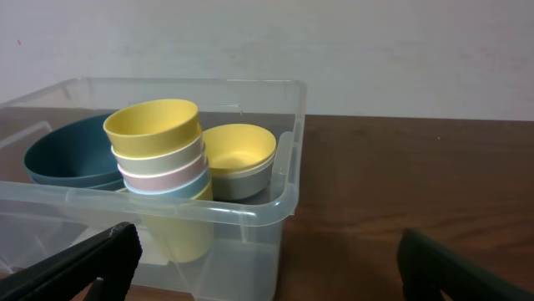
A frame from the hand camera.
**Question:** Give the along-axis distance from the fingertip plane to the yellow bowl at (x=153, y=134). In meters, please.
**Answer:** Approximately 0.105m

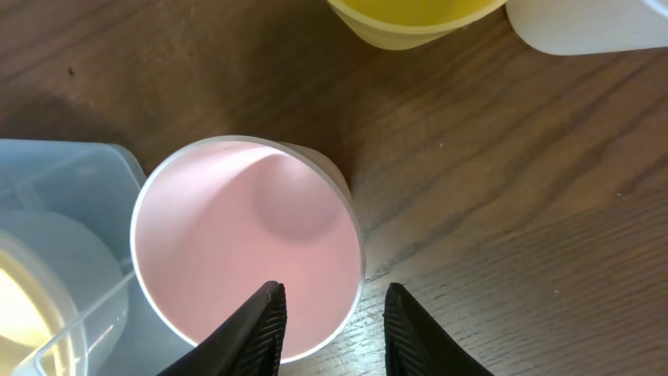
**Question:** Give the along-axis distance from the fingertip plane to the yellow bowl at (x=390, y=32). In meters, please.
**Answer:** Approximately 0.032m

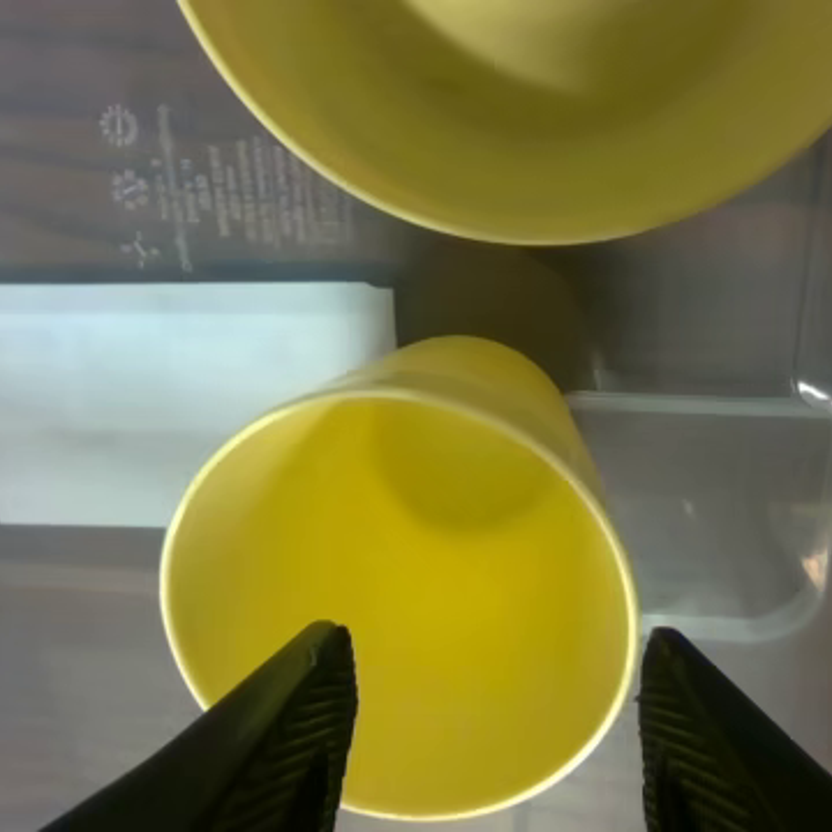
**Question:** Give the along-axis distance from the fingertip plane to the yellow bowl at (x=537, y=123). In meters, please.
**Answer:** Approximately 0.100m

